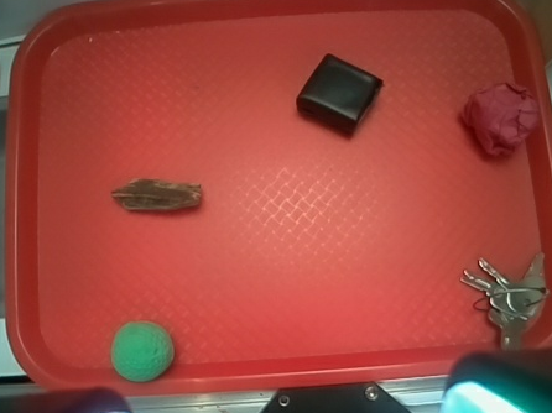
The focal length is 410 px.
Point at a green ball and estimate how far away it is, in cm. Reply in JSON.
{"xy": [144, 349], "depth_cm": 26.8}
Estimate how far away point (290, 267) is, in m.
0.299
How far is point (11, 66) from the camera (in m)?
0.298
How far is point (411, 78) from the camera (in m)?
0.315
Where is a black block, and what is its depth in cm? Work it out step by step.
Position in the image: (338, 92)
Edges: (308, 80), (368, 109)
Apparent size = √((368 - 308)² + (109 - 80)²) = 67 px
Physical size ≈ 4.8 cm
Depth = focal length × physical size / apparent size = 410 × 4.8 / 67 = 29.4 cm
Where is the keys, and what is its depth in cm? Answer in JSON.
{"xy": [508, 292], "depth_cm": 29.1}
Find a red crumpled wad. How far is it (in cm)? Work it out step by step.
Position in the image: (499, 118)
Edges: (483, 91), (521, 142)
Apparent size = √((521 - 483)² + (142 - 91)²) = 64 px
Physical size ≈ 4.7 cm
Depth = focal length × physical size / apparent size = 410 × 4.7 / 64 = 30.1 cm
